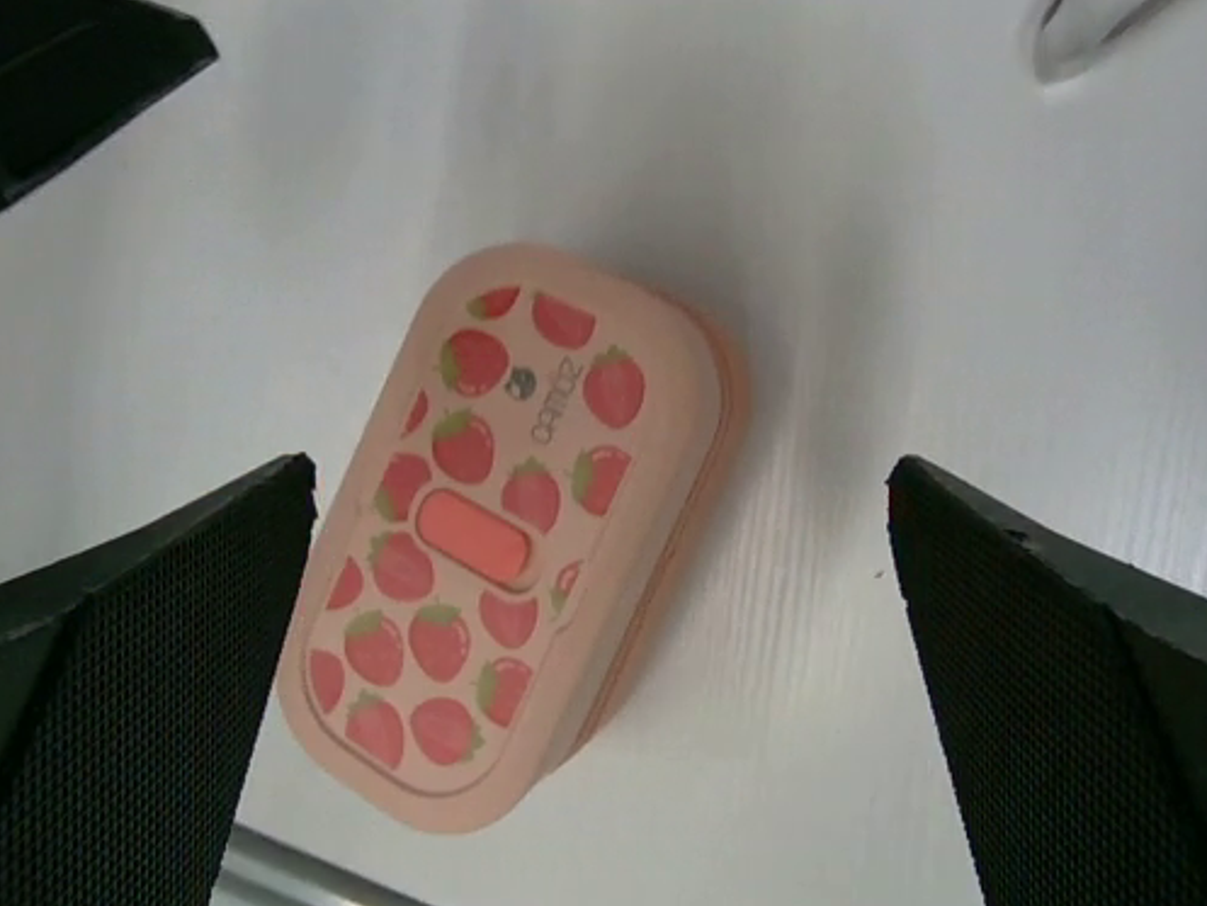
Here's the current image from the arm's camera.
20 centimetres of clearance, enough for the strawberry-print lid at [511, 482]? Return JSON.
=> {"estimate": true}
